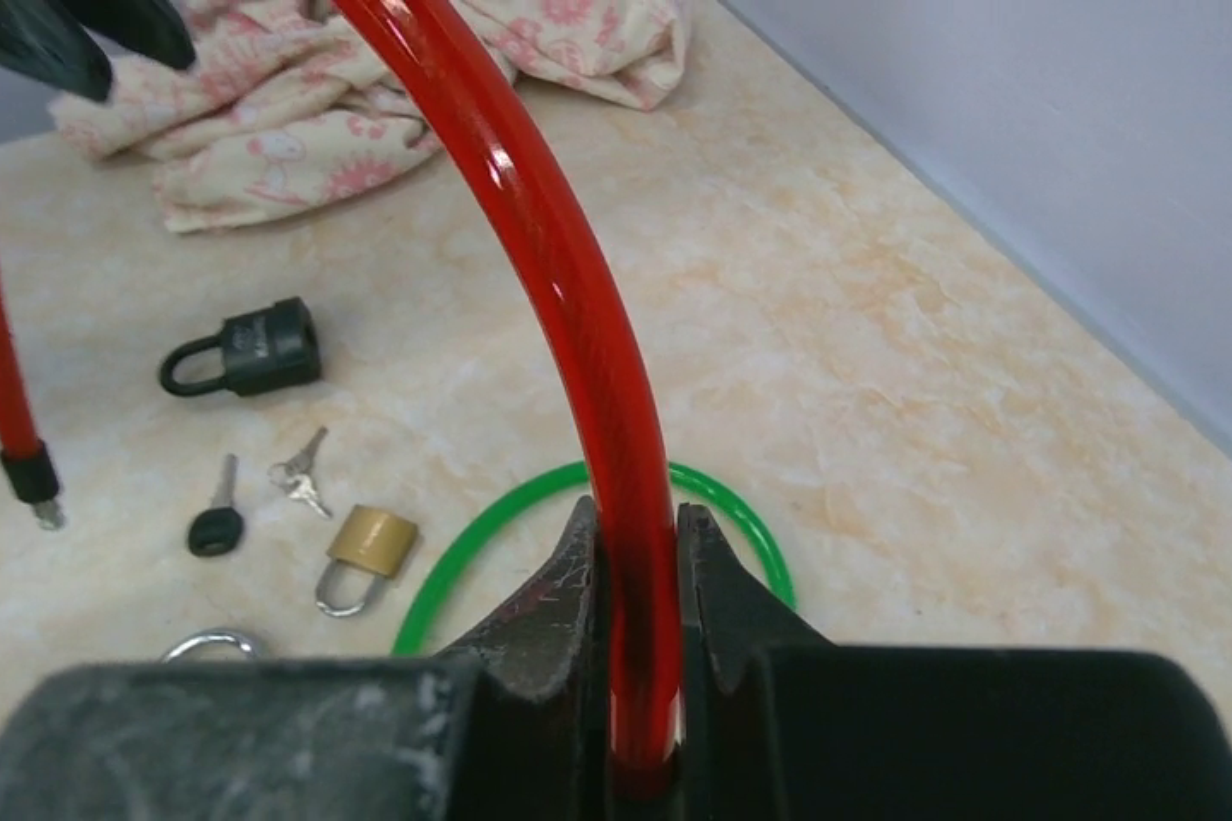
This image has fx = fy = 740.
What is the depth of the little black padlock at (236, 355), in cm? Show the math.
Real size: about 9.2 cm
Opposite edges: (160, 375), (316, 336)
Apparent size = sqrt((316 - 160)^2 + (375 - 336)^2) = 161 px
Distance from the camera = focal length * real size / apparent size = 740 * 9.2 / 161 = 42.3 cm
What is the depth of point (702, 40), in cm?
69.1
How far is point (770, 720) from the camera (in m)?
0.03
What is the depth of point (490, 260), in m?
0.52
